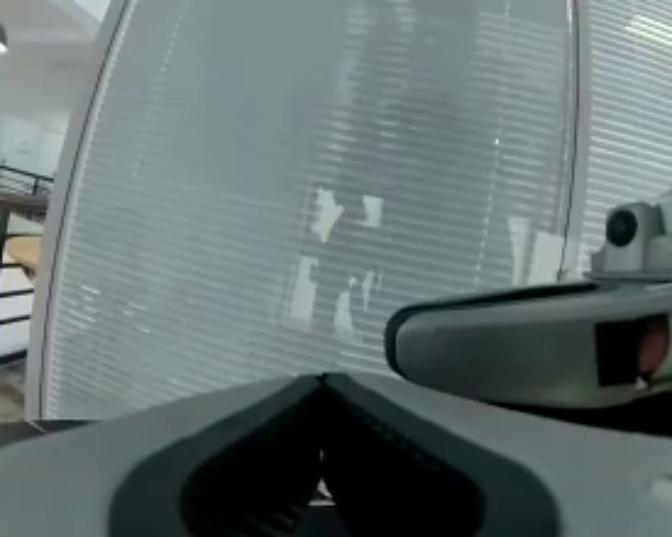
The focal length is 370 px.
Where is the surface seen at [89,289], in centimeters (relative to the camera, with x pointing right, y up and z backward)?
(-57.4, -6.6, -77.5)

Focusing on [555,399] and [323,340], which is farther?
[323,340]

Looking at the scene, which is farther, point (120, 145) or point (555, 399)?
point (120, 145)

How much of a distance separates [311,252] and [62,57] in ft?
9.504

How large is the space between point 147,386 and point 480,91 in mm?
965

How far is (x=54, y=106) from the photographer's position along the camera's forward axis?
7.088 ft

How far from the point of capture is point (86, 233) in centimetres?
76.8

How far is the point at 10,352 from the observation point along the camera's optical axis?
5.725 feet

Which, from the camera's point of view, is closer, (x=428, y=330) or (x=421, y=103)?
(x=428, y=330)

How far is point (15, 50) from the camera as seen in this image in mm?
2032

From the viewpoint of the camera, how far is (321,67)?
70.3cm

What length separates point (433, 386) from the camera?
4.55 inches

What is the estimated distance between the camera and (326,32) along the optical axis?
0.697 meters

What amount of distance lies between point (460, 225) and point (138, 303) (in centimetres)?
70.3

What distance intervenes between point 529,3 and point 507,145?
0.363 metres

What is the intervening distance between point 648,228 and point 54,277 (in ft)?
3.410

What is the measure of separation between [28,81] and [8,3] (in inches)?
25.22

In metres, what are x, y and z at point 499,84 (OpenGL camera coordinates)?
(0.350, 0.376, -0.677)

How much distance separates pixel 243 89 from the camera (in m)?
0.719

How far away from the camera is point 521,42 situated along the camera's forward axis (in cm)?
66.5

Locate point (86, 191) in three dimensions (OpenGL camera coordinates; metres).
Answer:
(-0.595, 0.166, -0.762)
